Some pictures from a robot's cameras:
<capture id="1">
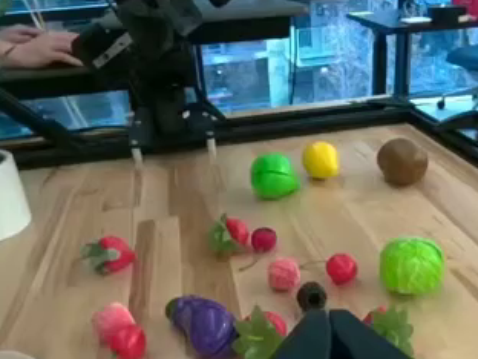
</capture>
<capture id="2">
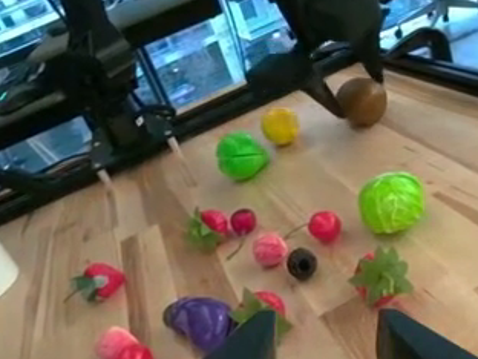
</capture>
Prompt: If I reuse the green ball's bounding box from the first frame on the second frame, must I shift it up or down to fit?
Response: up

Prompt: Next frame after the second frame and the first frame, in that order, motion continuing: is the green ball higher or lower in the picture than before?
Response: lower

